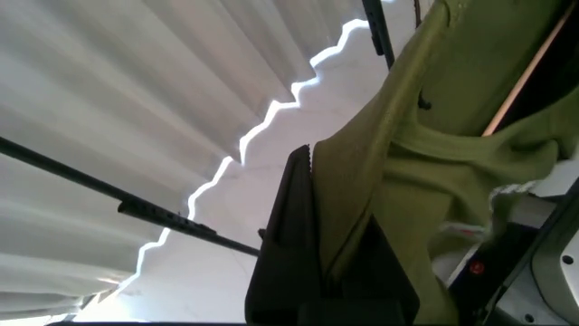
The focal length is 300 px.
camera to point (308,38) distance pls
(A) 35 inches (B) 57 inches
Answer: B
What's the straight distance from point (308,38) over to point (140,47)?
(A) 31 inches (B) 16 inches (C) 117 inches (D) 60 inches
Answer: A
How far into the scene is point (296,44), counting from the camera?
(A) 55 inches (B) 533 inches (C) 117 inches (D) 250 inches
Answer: A
